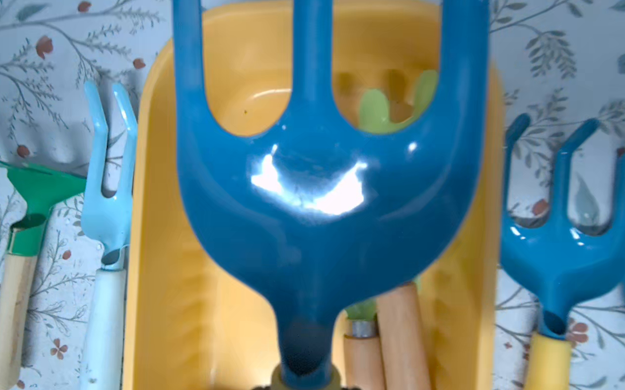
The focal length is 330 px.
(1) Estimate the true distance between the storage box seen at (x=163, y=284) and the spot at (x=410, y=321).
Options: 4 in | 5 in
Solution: 5 in
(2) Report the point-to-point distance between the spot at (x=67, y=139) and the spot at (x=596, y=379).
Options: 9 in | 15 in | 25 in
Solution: 15 in
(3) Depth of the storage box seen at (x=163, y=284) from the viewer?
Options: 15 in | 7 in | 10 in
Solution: 7 in
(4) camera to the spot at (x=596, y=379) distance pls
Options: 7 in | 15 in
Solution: 7 in
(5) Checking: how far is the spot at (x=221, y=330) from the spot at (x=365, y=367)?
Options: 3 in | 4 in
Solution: 4 in
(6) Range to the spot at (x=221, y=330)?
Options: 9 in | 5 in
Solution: 9 in
